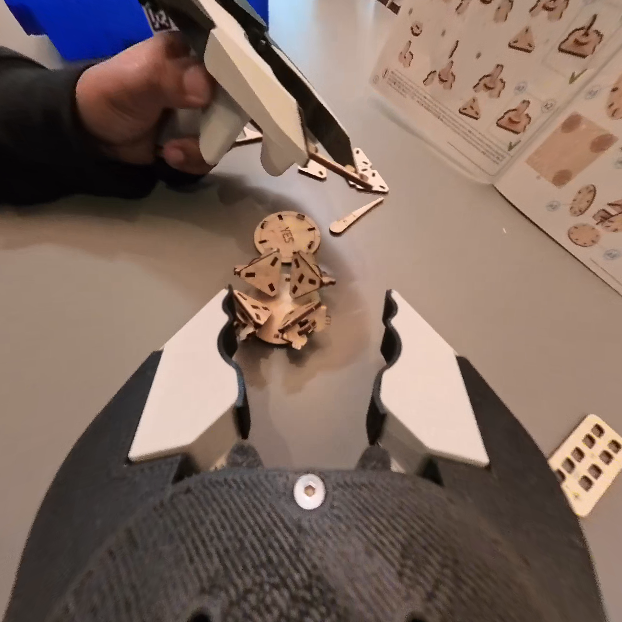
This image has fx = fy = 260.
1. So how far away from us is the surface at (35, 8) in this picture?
279 mm
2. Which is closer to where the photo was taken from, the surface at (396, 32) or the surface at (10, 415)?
the surface at (10, 415)
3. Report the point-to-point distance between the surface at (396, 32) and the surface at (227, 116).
245 mm
